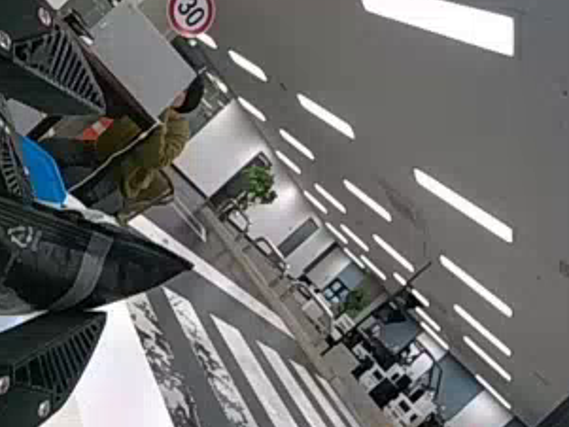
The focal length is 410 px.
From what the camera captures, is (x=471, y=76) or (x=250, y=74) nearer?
(x=471, y=76)

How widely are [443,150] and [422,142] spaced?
29.5cm

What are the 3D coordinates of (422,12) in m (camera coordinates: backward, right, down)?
(-2.779, 0.906, -1.336)

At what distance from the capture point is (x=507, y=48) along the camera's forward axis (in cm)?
246.4

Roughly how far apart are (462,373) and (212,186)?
5.81 meters

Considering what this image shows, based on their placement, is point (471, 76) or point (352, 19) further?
point (352, 19)

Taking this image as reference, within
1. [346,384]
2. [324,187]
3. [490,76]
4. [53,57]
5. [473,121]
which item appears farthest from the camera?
[324,187]

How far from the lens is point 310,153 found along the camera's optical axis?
7536 mm

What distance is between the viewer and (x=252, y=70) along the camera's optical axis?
6.84 meters

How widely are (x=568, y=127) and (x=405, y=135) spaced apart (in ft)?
6.40

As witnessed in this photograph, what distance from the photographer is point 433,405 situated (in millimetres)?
7427

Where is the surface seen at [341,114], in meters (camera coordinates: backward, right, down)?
(-5.527, 0.738, -1.321)

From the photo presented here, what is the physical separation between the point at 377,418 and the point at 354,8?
602.4 centimetres

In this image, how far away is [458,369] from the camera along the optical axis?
8.00m

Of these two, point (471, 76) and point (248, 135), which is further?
point (248, 135)

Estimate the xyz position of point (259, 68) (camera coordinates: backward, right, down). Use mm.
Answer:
(-6815, -423, -2419)

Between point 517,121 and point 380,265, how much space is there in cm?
517.2

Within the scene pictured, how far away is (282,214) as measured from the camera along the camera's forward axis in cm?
815.0

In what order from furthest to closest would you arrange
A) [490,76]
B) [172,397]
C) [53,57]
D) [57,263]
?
[490,76]
[172,397]
[57,263]
[53,57]

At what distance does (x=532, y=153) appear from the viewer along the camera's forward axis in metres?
3.12

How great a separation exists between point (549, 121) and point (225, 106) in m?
5.76

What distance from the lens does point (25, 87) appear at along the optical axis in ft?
0.51

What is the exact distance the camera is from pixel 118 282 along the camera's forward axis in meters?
0.21
